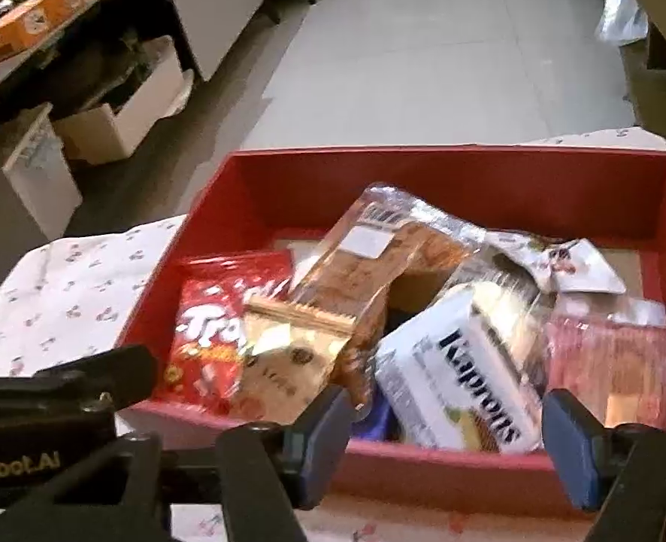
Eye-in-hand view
Pixel (332, 246) appears at a camera distance of 30.3 centimeters.
The Euclidean distance from pixel (332, 246) to pixel (515, 394) measures 13.2 centimeters.
Of pixel (346, 169) and pixel (641, 358), the more remote from the camera is pixel (346, 169).
The distance between the lens and pixel (515, 394) is 21.1 centimeters.
Pixel (98, 348) lies at roughly 38.2 centimeters from the camera.
